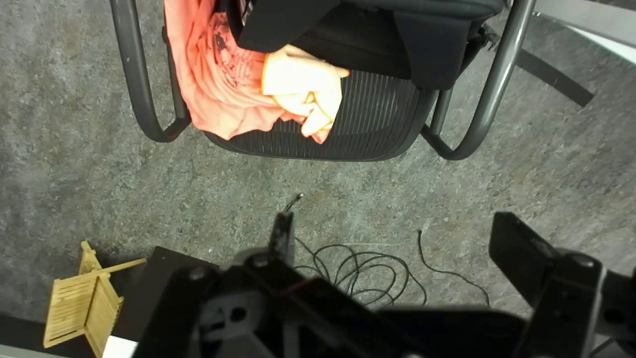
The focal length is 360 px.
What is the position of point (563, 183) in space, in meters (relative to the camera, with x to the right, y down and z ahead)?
(0.982, 0.015, 1.468)

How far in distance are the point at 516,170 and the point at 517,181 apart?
0.053 meters

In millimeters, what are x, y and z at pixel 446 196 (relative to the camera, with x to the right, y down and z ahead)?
(526, 70, 1503)

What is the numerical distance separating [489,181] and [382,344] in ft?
5.065

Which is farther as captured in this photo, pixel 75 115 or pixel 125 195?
pixel 125 195

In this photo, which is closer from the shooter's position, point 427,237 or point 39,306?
point 427,237

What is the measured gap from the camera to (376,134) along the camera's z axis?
2.760 ft

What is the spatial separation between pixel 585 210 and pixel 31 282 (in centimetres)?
257.7

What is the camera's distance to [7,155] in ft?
4.634

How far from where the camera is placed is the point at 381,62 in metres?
0.661

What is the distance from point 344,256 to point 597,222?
1.103 m

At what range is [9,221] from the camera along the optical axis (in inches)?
62.57

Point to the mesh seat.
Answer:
(382, 114)

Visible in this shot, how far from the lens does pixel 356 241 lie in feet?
5.356

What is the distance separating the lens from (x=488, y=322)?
0.091 meters

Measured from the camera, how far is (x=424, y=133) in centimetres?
85.2

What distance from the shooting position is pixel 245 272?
0.366 ft

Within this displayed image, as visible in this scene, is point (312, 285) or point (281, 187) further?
point (281, 187)

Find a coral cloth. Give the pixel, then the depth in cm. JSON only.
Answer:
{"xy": [213, 94], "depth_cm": 71.8}
